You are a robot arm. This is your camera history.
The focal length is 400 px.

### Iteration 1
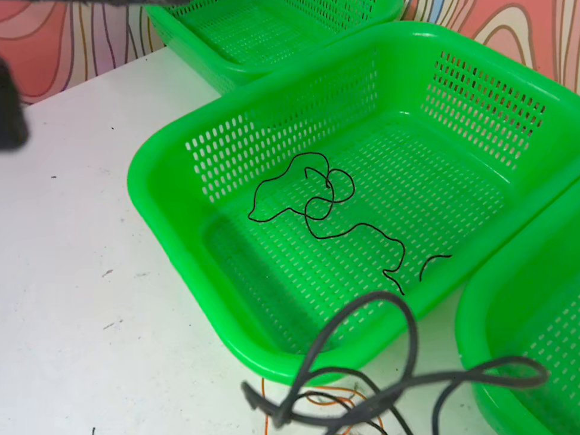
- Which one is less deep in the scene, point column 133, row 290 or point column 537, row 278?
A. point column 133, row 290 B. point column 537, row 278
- B
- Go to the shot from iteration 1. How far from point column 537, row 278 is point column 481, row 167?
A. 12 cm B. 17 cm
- B

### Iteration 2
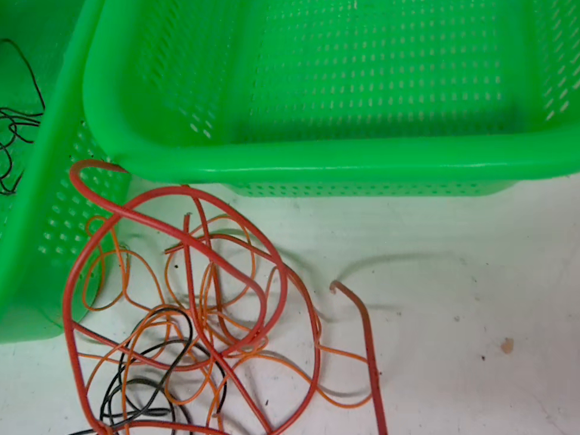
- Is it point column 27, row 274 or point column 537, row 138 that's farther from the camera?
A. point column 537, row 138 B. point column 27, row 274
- B
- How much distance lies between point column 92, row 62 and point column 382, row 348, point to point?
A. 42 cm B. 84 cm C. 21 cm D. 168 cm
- C
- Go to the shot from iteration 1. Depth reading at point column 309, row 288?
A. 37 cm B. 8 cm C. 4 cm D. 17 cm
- A

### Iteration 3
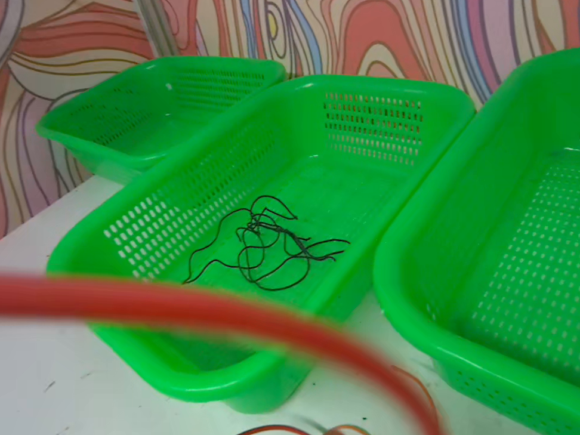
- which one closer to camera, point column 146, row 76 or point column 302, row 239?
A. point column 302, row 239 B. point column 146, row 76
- A
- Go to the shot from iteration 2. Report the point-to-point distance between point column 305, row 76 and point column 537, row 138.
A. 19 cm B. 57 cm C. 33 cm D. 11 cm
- A
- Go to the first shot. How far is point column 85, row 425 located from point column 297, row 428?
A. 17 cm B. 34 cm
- A

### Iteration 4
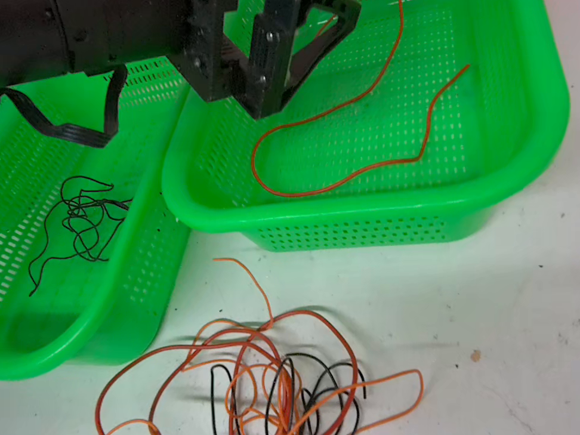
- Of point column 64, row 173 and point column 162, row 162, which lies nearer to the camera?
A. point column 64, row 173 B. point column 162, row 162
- B
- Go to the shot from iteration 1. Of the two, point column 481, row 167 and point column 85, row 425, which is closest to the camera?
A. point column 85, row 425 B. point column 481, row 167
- A
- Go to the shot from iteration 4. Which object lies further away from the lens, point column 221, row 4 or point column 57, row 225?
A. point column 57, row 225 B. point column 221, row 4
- A
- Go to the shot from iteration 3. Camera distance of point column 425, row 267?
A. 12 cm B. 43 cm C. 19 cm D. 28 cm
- D
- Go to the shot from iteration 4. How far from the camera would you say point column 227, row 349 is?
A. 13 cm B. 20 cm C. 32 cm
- C
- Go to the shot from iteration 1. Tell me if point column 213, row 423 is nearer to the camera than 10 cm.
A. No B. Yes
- A
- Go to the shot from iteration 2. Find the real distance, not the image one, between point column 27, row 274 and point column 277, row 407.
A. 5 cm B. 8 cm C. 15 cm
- C
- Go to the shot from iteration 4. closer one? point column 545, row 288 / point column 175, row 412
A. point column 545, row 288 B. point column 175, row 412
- A
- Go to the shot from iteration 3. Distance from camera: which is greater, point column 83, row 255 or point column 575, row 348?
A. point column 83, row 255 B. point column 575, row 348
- A
